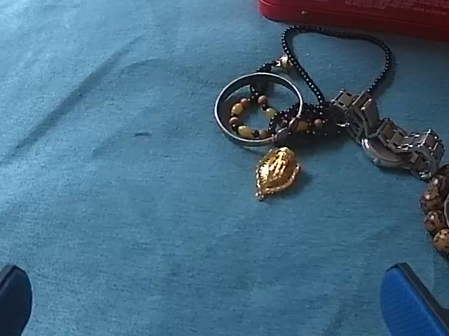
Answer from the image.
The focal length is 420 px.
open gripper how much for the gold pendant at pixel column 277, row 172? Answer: 24 millimeters.
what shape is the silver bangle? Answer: it's a round ring, open in the middle.
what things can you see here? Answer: a watch, a gold pendant, a silver bangle, beaded jewelry, a red object, blue cloth
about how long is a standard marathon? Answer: about 42 kilometres
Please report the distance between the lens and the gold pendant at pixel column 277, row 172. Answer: 205 millimeters.
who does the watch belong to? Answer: the photo can't tell me who owns the watch.
